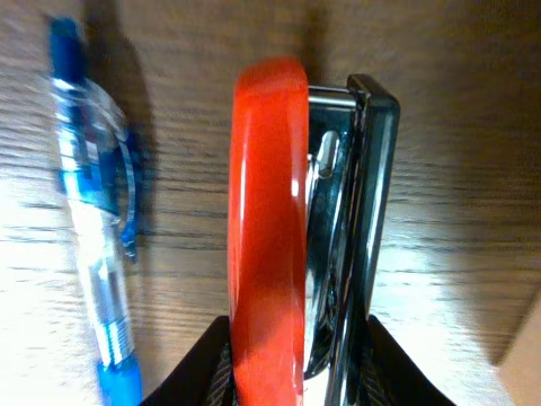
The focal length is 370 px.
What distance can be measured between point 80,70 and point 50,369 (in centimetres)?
10.2

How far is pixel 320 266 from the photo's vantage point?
84 mm

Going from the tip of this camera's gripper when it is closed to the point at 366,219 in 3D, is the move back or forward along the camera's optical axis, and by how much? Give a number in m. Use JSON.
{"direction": "back", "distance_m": 0.021}

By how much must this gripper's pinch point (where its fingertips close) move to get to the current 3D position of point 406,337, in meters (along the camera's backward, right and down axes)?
(-0.024, 0.039, 0.011)

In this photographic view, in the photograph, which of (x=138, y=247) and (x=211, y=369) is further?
(x=138, y=247)

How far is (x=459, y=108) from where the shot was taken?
3.19 inches

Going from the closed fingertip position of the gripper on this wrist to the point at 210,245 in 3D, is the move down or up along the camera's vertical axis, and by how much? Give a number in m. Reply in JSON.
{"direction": "up", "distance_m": 0.022}

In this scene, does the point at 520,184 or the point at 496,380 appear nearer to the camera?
the point at 520,184

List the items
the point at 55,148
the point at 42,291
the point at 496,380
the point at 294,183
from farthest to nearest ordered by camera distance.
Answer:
the point at 496,380 > the point at 42,291 > the point at 55,148 > the point at 294,183

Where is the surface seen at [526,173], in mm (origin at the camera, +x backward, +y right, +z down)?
(-89, 66, -8)

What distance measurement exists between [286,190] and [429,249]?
57 mm

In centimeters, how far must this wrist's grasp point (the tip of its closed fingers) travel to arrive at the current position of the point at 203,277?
3.1

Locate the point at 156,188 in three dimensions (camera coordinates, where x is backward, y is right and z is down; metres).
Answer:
(-0.093, -0.028, -0.003)

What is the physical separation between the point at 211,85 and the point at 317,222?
38mm

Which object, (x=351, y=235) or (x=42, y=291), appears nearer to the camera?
(x=351, y=235)

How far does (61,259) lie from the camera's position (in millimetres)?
103

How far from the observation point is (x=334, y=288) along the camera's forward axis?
8.3cm

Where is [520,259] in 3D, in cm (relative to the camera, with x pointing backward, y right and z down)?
(-10.3, 7.5, 1.7)

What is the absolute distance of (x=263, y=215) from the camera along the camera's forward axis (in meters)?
0.07

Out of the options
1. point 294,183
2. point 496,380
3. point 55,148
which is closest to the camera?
point 294,183

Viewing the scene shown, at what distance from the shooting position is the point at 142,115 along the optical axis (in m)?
0.08

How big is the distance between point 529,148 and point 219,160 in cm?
7.6

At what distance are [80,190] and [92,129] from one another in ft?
0.04

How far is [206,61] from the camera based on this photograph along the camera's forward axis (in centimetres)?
7.8

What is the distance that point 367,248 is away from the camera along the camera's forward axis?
0.08 metres

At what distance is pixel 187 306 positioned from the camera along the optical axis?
11.2 centimetres
